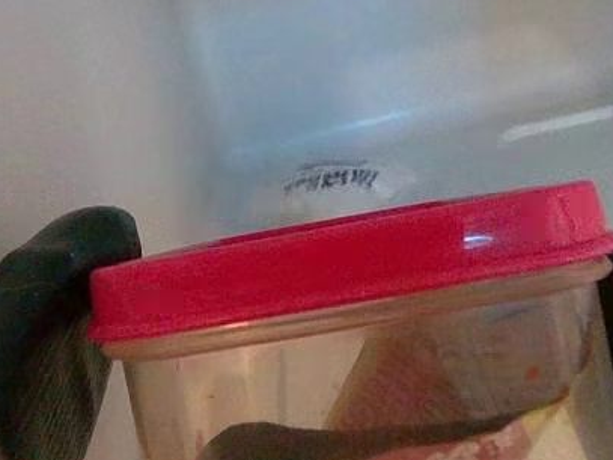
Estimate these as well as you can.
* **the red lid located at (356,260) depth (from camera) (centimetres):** 6.2
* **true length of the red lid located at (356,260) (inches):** 2.3
